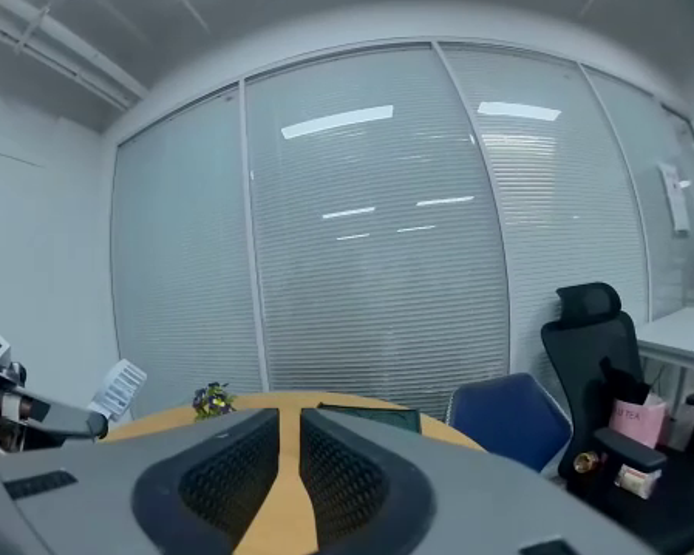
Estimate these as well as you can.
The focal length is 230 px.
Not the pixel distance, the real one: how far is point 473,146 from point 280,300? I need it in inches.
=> Approximately 45.8 in.
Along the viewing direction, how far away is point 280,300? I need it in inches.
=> Approximately 40.3 in.
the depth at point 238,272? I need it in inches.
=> Approximately 40.8 in.
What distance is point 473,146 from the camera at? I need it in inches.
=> Approximately 40.0 in.
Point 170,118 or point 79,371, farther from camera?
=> Point 170,118.
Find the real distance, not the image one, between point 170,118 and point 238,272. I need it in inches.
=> Approximately 49.7 in.
